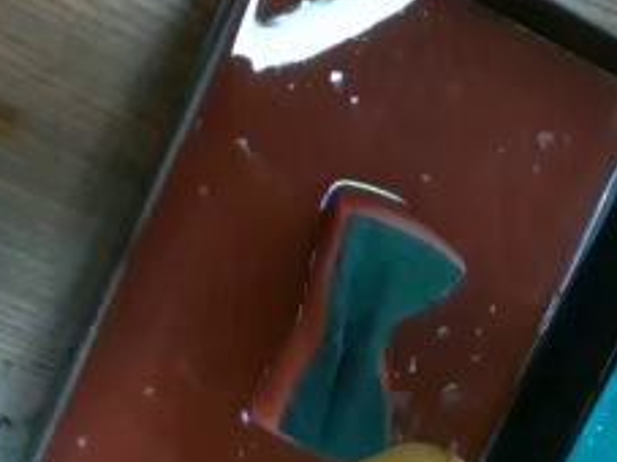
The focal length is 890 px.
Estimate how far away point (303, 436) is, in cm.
32.0
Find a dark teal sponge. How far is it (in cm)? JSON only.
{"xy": [351, 341], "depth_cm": 31.7}
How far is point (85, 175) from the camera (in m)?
0.31
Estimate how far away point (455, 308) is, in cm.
35.6
